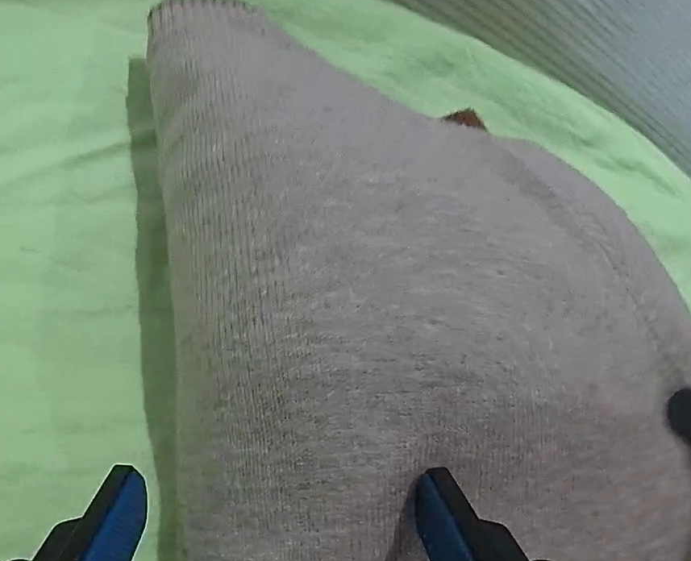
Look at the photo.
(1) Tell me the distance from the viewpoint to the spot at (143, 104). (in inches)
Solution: 8.0 in.
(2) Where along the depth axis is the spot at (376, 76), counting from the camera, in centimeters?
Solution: 27.7 cm.
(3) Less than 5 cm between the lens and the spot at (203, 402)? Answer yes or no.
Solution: No.
